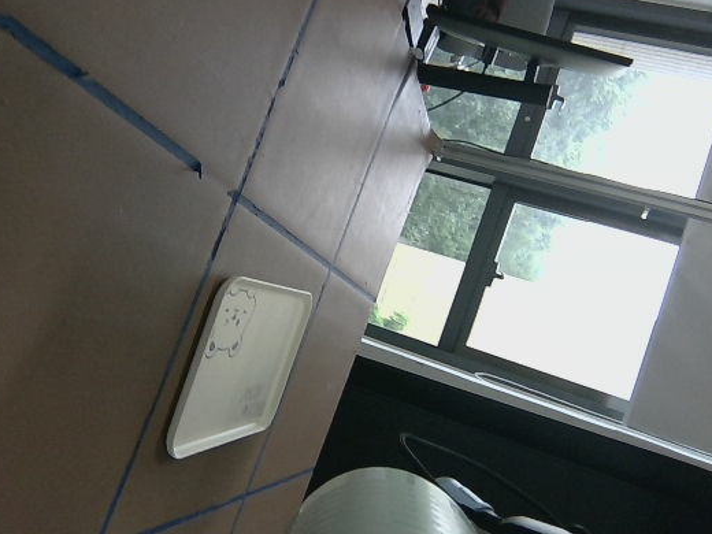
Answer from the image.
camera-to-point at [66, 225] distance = 453 mm
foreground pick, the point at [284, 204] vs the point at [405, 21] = the point at [284, 204]
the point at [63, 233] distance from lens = 453 mm
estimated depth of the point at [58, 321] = 474 mm
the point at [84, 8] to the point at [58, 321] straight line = 224 mm
